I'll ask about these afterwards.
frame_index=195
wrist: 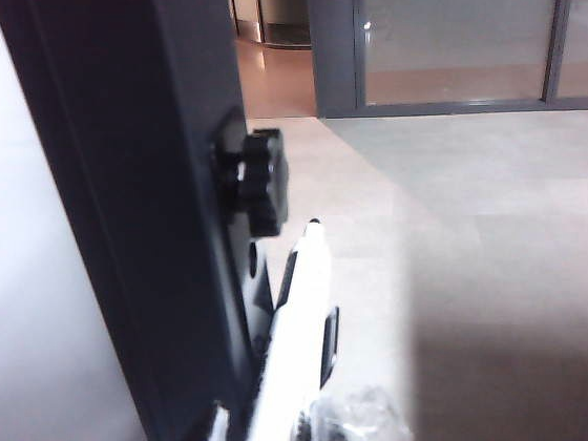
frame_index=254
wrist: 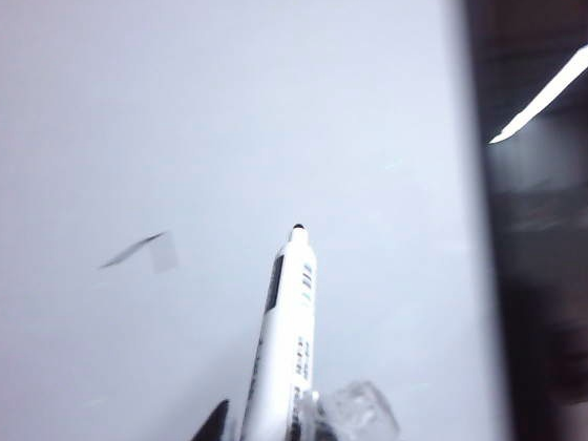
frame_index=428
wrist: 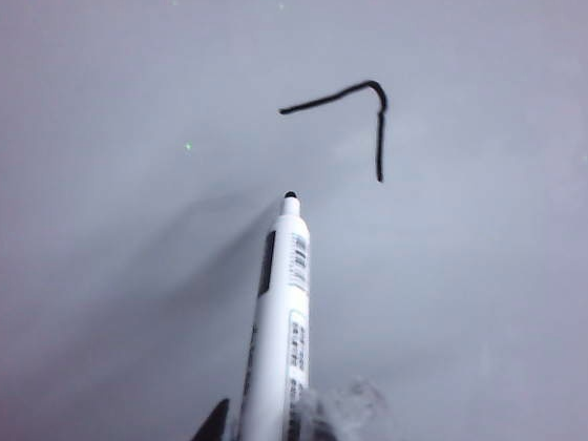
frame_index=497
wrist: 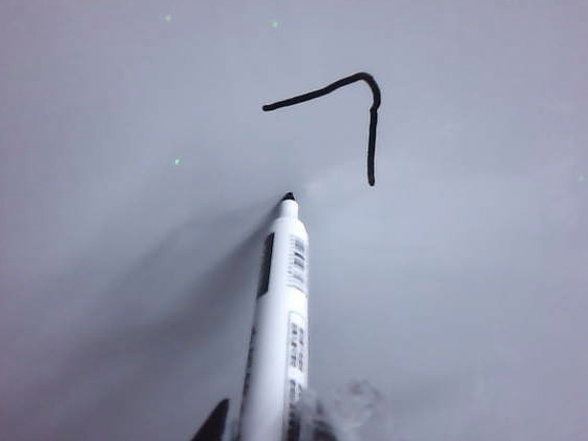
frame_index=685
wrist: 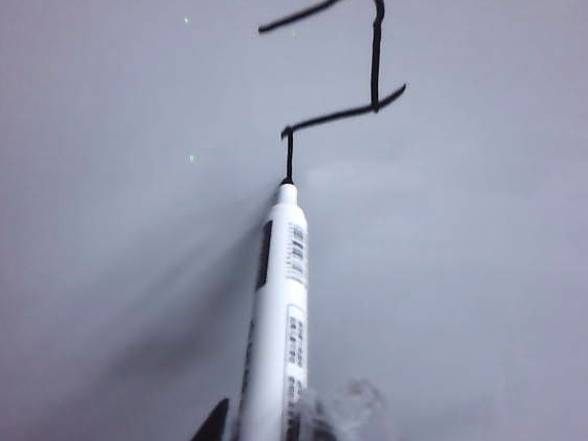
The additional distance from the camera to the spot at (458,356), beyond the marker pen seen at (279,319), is 0.2 feet.
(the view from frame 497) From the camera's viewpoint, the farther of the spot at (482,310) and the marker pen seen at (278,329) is the spot at (482,310).
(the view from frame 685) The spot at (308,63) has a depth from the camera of 0.5 feet.
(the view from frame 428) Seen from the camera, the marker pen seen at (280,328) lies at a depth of 0.4 feet.
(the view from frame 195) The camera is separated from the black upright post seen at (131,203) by 0.3 feet.
